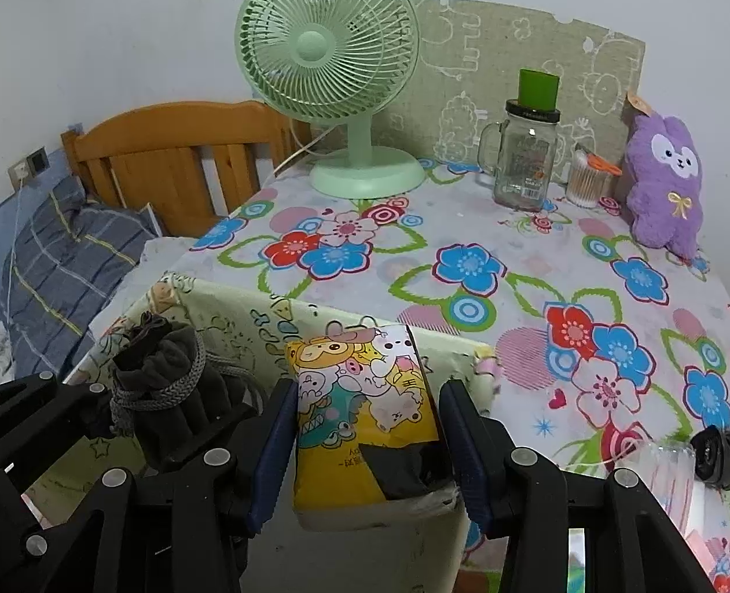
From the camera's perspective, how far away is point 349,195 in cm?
46.7

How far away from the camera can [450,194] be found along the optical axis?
0.472 metres

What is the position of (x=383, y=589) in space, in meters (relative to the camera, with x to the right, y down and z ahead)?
(0.009, 0.152, 0.139)

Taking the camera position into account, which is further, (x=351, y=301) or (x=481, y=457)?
(x=351, y=301)

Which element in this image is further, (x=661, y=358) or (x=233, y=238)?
(x=233, y=238)

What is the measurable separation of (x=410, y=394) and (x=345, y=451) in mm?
29

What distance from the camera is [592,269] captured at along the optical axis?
0.342 meters

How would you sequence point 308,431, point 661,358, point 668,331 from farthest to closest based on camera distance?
point 668,331 → point 661,358 → point 308,431

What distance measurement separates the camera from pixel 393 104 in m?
0.538

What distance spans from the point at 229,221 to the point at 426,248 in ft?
0.852

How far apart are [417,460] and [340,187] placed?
1.406ft

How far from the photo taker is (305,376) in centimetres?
11.7

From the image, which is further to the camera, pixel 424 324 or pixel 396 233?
pixel 396 233

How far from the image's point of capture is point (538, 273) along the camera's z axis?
33.8 cm

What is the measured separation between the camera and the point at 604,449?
0.193 m

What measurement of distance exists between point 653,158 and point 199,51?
32.71 inches

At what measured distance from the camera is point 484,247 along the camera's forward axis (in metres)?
0.374

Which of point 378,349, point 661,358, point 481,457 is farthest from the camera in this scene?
point 661,358

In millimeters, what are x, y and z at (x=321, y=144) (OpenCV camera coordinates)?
(-84, -287, 628)

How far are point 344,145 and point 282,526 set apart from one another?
59.3 centimetres

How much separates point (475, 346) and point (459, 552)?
88 millimetres

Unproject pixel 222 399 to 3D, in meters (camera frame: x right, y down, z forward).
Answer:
(-0.057, 0.041, 0.131)

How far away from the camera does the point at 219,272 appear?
360mm
